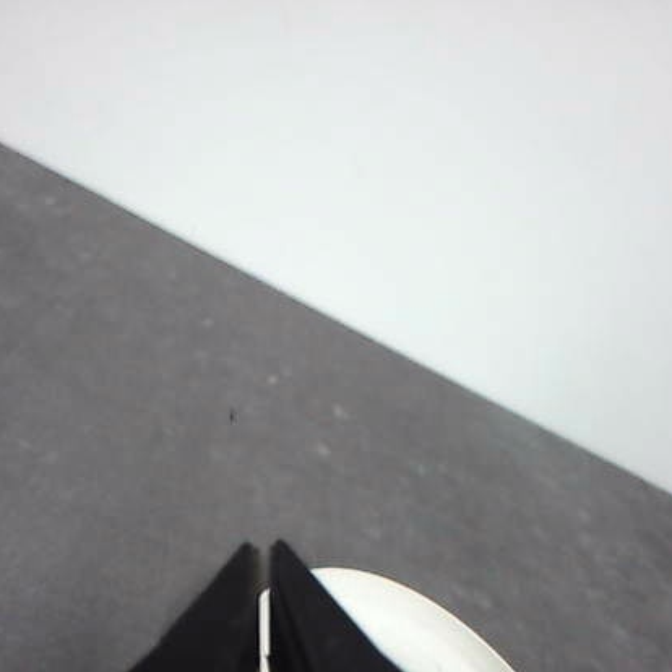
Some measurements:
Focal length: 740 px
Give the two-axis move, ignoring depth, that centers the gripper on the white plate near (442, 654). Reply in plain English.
4 in right and 8 in down, roughly.

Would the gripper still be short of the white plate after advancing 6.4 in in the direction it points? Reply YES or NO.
YES

